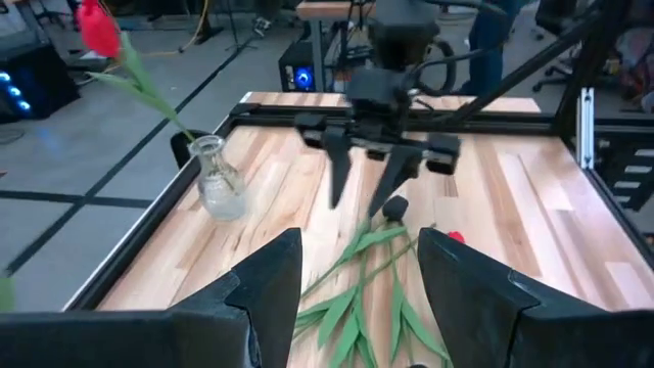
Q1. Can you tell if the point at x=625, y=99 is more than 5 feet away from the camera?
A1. Yes

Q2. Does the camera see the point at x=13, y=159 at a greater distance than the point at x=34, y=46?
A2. No

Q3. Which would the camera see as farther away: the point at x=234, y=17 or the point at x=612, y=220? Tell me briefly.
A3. the point at x=234, y=17

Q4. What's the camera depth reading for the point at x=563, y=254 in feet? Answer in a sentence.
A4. It's roughly 1.5 feet from the lens.

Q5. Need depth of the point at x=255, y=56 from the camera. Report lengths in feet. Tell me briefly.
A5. Maybe 12.3 feet.

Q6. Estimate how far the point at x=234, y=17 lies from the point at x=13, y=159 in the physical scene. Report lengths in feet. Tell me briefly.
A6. 10.6 feet or so.

